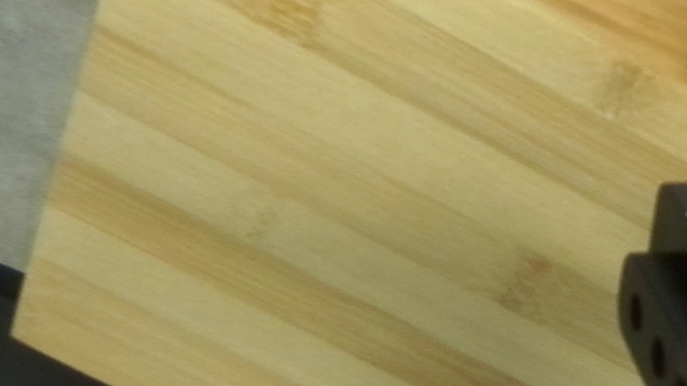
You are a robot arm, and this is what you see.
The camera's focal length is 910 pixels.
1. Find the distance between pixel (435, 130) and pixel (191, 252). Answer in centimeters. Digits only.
8.9
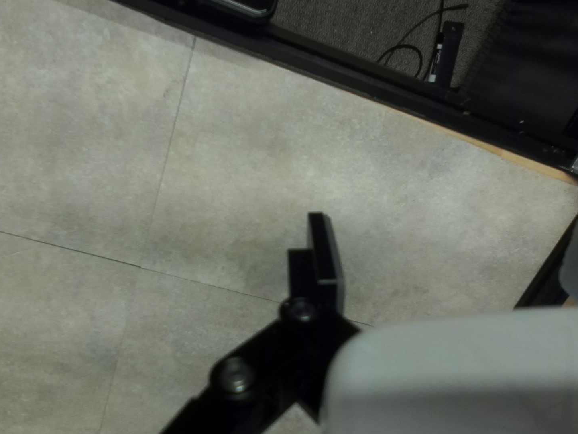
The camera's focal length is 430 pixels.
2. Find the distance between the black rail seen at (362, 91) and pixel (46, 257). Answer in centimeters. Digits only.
25.1
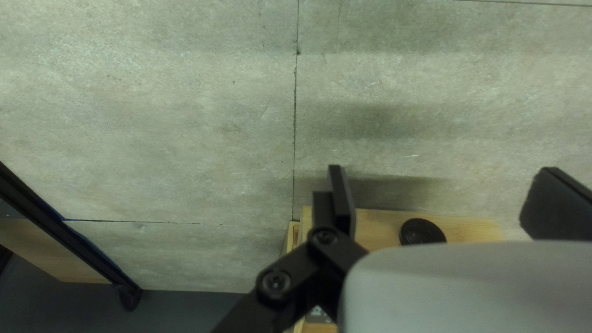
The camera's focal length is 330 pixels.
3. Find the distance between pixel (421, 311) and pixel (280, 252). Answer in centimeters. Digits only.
45.6
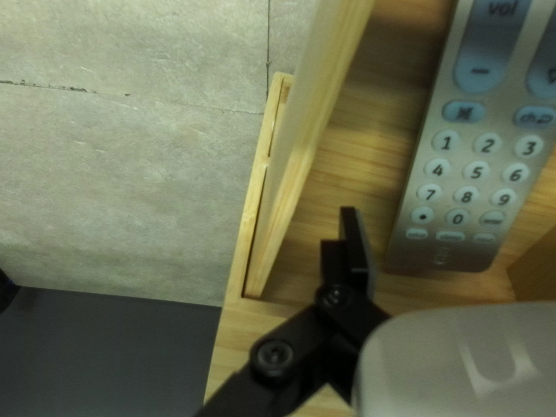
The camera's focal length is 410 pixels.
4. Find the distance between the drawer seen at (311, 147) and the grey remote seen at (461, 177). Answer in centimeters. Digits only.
7.6
